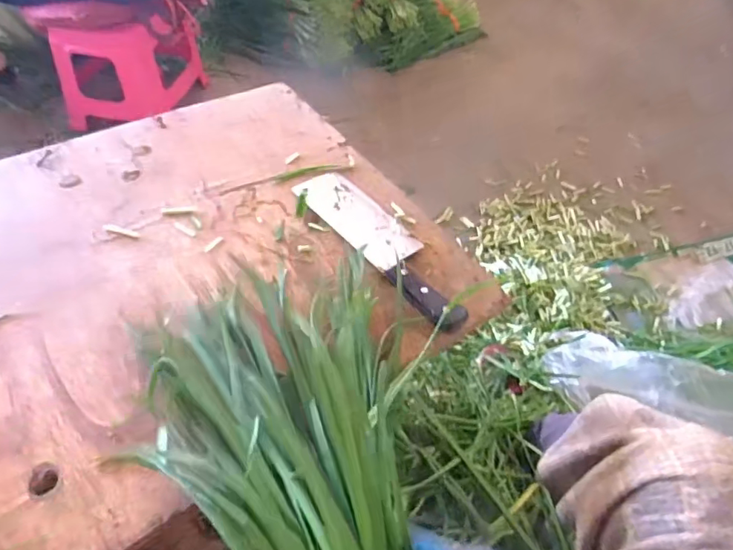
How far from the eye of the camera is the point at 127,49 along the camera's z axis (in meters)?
1.25

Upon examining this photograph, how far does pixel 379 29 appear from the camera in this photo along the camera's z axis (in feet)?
5.59

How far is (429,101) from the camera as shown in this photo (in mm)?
1725

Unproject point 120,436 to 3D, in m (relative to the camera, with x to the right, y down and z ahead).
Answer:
(-0.202, 0.132, 0.444)

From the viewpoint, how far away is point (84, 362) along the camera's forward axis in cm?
48.6

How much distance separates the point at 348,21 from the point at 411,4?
22.1cm

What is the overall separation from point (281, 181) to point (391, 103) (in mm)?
1173

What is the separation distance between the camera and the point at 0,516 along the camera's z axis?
16.09 inches

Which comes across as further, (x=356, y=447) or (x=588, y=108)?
(x=588, y=108)

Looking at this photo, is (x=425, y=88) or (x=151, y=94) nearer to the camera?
(x=151, y=94)

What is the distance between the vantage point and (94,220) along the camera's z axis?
597mm

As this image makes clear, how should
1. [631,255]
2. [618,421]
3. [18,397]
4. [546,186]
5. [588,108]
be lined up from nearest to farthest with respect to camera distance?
[18,397] < [618,421] < [631,255] < [546,186] < [588,108]

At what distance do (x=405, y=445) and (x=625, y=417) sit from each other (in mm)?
255

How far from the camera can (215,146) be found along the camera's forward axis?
0.70 m

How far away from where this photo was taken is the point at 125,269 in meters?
0.55

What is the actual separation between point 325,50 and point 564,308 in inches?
42.72

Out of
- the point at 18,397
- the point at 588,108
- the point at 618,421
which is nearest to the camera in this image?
the point at 18,397

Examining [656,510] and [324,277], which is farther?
[324,277]

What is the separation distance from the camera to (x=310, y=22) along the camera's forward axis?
154.0 centimetres

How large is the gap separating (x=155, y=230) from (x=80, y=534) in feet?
1.02

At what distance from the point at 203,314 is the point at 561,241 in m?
0.93

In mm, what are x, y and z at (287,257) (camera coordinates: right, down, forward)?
(-87, -20, 574)

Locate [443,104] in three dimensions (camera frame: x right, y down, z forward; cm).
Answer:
(26.1, -57.7, 172.0)
